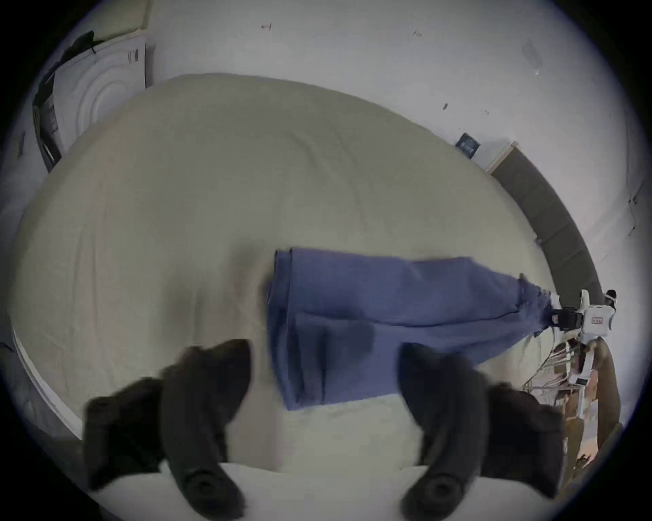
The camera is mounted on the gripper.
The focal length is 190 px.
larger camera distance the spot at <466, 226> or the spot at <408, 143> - The spot at <408, 143>
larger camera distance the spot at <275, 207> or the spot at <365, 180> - The spot at <365, 180>
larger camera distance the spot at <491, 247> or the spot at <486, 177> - The spot at <486, 177>
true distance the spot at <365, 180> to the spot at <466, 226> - 25.2 cm
